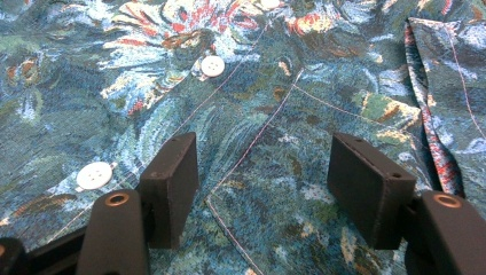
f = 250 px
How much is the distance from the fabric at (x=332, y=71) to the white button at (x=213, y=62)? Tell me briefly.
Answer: The Euclidean distance from the fabric at (x=332, y=71) to the white button at (x=213, y=62) measures 6.5 cm.
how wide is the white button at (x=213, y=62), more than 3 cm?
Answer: No.
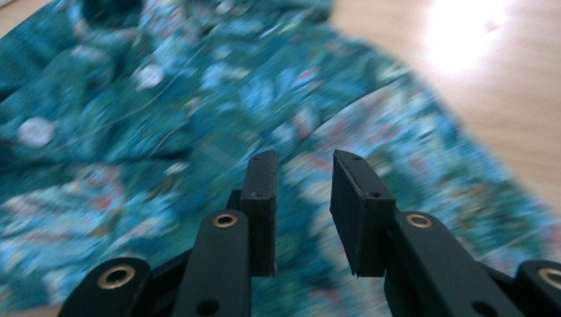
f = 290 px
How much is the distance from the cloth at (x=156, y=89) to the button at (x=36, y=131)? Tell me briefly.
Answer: The Euclidean distance from the cloth at (x=156, y=89) to the button at (x=36, y=131) measures 6.9 cm.
